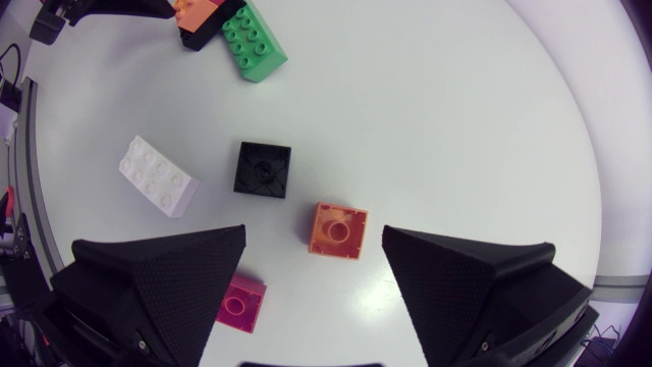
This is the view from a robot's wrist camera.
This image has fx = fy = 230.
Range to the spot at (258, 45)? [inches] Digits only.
5.7
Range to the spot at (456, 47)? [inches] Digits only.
8.1
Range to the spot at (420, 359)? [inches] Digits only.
5.6
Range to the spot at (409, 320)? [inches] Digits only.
5.9
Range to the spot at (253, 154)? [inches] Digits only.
5.5
